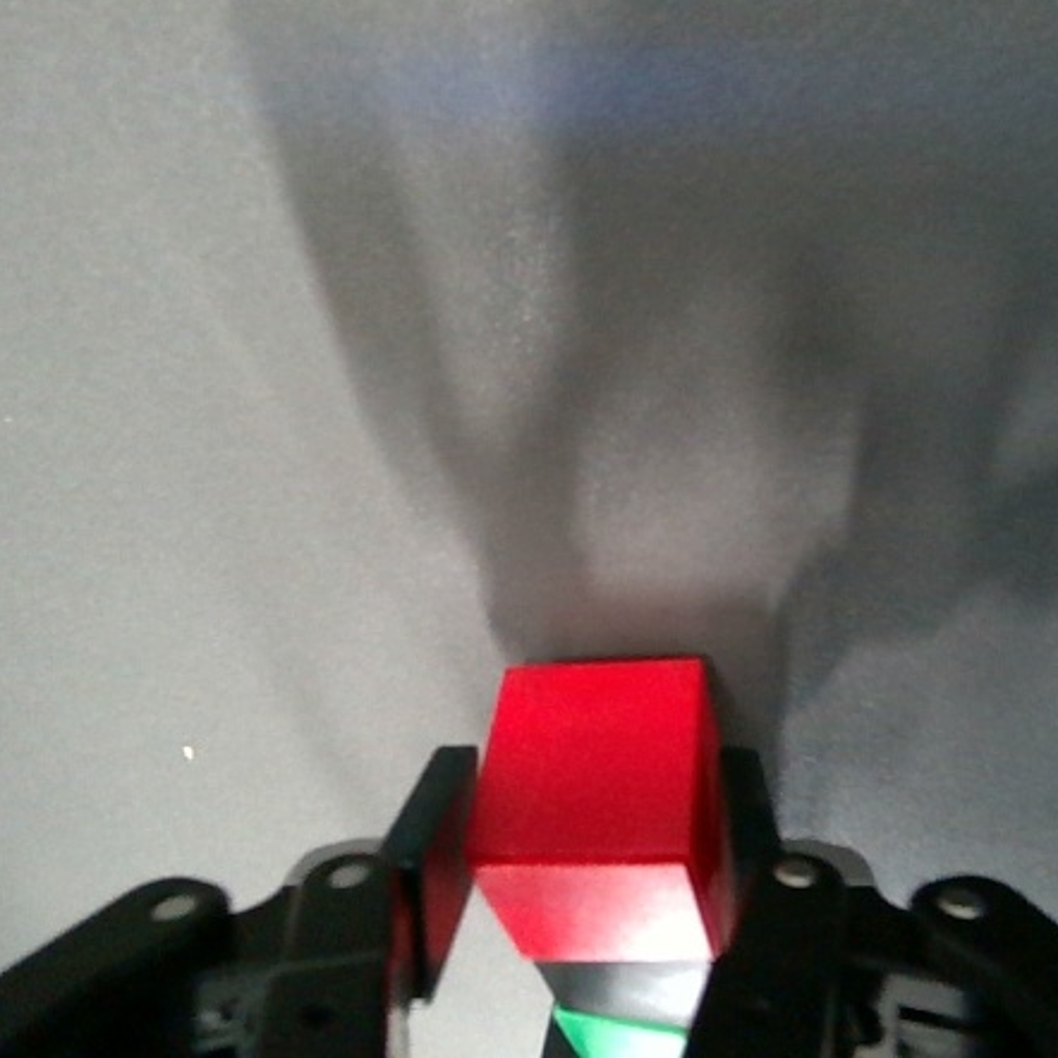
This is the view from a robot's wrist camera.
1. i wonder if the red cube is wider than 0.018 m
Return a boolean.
true
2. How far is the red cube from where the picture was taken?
0.125 m
